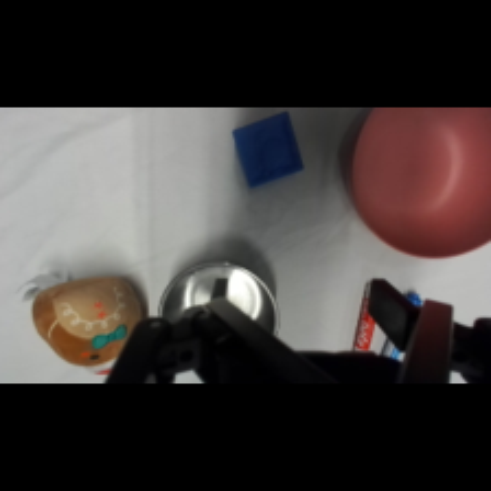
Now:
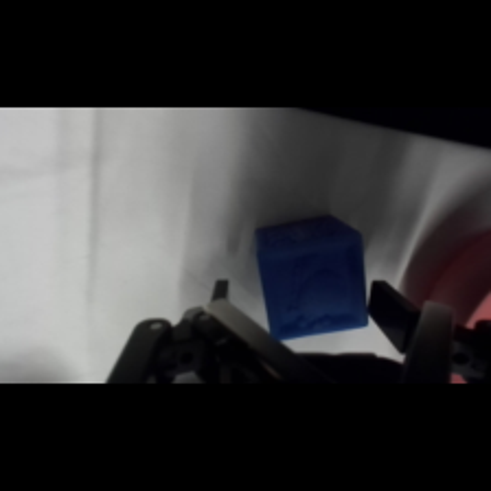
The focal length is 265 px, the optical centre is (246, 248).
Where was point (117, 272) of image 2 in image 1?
[154, 183]
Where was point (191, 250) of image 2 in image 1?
[198, 161]
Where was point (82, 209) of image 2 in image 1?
[130, 143]
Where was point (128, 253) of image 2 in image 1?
[159, 168]
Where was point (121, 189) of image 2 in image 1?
[152, 127]
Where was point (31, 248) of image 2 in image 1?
[101, 174]
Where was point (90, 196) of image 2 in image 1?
[134, 134]
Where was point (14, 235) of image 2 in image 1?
[90, 167]
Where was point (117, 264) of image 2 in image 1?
[153, 177]
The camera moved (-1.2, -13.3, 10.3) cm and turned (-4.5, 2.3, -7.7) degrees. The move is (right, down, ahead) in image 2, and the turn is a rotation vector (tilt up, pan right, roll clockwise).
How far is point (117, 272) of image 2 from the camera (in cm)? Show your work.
Match in image 1: (154, 183)
Lens distortion: small
Without the rotation = (154, 183) rotated by (4.5, -2.3, 7.7) degrees = (151, 146)
Disparity in y = 146 - 272 = -126 px
Pixels from centre = 146 - 248 = -102 px
Depth = (focal length * move down - pixels from centre * move ahead) / disparity = (265 * (-13.3) - (-102) * 10.3) / (-126) = (-3524.5 - (-1050.6)) / (-126) = -2473.9 / (-126) = 19.6 cm
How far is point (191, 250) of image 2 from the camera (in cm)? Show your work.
Match in image 1: (198, 161)
Lens distortion: small
Without the rotation = (198, 161) rotated by (4.5, -2.3, 7.7) degrees = (199, 130)
Disparity in y = 130 - 250 = -120 px
Pixels from centre = 130 - 248 = -118 px
Depth = (focal length * move down - pixels from centre * move ahead) / disparity = (265 * (-13.3) - (-118) * 10.3) / (-120) = (-3524.5 - (-1215.4)) / (-120) = -2309.1 / (-120) = 19.2 cm
